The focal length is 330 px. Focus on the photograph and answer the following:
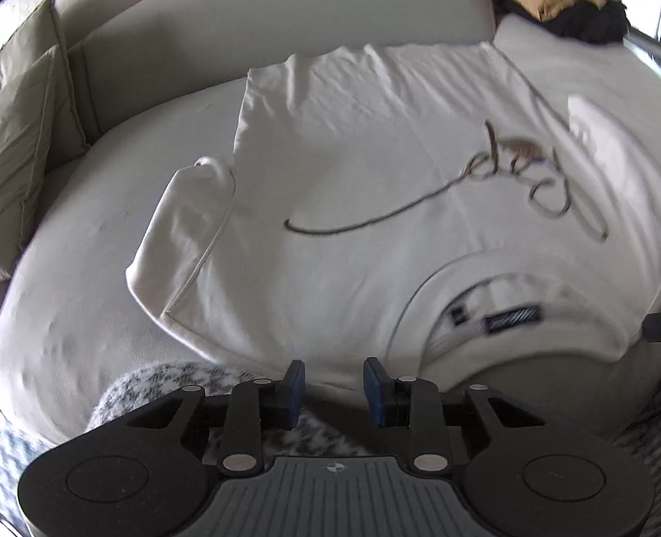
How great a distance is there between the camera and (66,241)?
1.035 ft

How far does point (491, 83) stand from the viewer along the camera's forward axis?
36.7 centimetres

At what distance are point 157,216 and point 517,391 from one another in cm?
25.4

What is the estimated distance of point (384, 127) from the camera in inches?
12.36

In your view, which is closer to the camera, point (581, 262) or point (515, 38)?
point (581, 262)

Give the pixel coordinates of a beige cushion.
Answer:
(18, 147)

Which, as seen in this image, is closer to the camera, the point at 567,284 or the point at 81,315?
the point at 567,284

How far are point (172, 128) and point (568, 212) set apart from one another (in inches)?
19.61

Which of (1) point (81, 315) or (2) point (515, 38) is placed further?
(2) point (515, 38)

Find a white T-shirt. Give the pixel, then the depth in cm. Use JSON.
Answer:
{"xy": [357, 165], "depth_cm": 27.5}

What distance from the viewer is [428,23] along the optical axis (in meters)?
0.448

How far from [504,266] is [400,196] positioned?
9.5cm

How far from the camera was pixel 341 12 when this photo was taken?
45.1 cm

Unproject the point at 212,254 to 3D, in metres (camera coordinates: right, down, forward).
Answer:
(-0.079, -0.010, 0.212)

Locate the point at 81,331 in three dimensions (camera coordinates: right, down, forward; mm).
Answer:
(-215, 50, 219)

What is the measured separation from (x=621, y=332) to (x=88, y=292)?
419 millimetres

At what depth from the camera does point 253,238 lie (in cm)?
23.1

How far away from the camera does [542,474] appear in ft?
0.148

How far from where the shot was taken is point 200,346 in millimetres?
170
